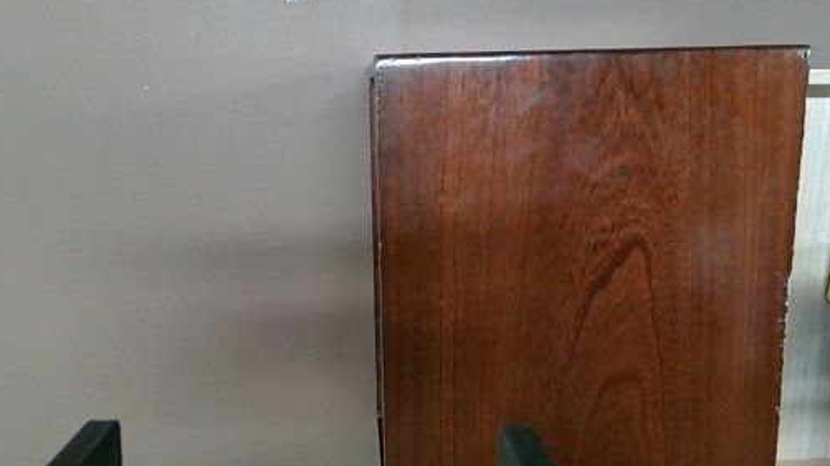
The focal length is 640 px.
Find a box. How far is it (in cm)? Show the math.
Location: (586, 290)
Opposite edges: (375, 315), (784, 306)
Size in pixels = √((784 − 375)² + (315 − 306)²) = 409 px
True size ≈ 25.5 cm
Distance = focal length × true size ÷ size in pixels = 640 × 25.5 ÷ 409 = 39.9 cm
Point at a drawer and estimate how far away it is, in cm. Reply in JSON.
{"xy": [827, 405], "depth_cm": 51.0}
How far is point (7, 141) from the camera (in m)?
0.583
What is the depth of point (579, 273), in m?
0.392
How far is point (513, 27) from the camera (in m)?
0.571
